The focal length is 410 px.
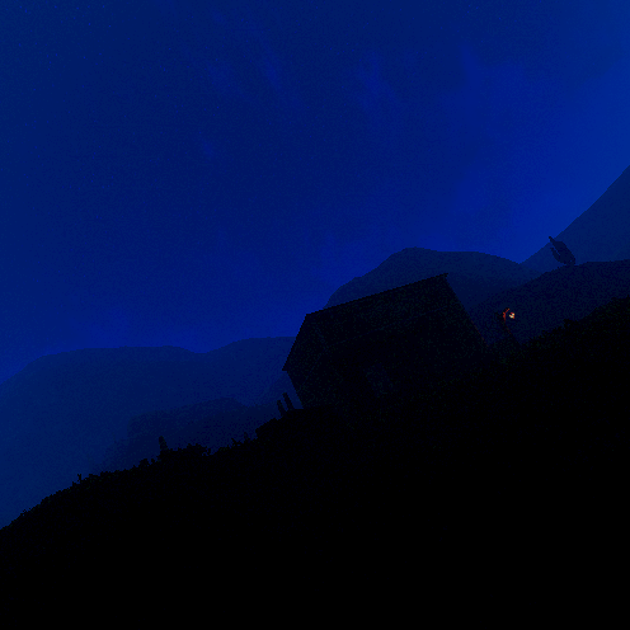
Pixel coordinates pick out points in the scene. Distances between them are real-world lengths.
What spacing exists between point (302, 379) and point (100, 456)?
65615 mm

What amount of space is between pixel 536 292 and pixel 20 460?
94361 millimetres

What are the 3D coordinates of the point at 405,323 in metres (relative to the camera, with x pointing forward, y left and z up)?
(24.45, -5.53, -0.52)

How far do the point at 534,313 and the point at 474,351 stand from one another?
57.5ft

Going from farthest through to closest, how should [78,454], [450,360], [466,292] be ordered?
[78,454]
[466,292]
[450,360]

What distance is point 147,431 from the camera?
55693 mm

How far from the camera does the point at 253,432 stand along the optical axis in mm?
48942

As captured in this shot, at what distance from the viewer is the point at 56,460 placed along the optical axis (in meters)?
77.8

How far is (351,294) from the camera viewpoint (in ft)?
244

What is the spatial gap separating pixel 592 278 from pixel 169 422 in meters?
56.1

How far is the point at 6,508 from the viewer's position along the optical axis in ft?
229

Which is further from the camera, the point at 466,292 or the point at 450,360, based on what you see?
the point at 466,292

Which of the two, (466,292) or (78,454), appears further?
(78,454)

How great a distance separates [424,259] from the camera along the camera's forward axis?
240ft

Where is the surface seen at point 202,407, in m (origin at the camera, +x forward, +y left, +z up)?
(65.63, 18.10, -14.96)

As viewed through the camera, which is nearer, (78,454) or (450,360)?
(450,360)

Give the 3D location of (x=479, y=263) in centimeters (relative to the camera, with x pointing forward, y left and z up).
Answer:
(6382, -2600, 805)

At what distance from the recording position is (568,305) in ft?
119

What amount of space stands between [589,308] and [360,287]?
42.5m

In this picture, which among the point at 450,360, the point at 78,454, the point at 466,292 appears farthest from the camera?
the point at 78,454

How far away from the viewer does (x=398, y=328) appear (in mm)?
24121

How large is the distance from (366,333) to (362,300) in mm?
2219

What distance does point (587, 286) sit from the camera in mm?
37966
